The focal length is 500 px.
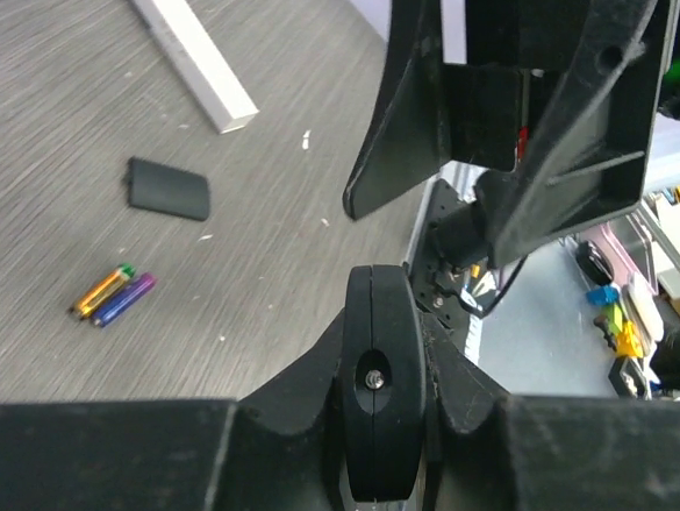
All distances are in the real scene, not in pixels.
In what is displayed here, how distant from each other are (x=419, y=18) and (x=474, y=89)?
0.04 meters

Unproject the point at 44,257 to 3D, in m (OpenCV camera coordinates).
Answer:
(-0.169, 0.001, 0.308)

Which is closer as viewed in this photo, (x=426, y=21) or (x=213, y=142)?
(x=426, y=21)

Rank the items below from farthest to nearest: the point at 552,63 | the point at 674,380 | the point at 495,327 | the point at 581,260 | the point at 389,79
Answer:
the point at 674,380 → the point at 581,260 → the point at 495,327 → the point at 389,79 → the point at 552,63

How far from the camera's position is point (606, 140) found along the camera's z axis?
0.607 feet

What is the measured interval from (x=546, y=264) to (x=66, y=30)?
658mm

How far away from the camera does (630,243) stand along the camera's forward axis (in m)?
1.00

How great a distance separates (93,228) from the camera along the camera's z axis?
33.3 cm

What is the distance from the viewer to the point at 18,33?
354 millimetres

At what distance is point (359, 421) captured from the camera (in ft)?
0.26

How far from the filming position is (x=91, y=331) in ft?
1.01

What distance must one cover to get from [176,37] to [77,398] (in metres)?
0.28

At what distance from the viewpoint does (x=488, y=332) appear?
22.45 inches

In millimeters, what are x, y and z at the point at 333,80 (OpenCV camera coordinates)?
(-6, -198, 573)

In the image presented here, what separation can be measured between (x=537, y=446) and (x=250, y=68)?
506 millimetres

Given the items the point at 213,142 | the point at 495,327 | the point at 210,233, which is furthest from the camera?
the point at 495,327

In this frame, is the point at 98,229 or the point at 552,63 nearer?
the point at 552,63

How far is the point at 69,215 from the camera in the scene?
32.6cm

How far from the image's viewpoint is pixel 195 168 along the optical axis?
0.40m

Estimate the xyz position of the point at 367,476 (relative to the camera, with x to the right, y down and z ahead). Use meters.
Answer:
(0.005, 0.036, 0.081)

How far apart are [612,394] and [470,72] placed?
26.44 inches

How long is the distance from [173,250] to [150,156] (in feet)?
0.24

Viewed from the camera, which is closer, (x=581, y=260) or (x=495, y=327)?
(x=495, y=327)
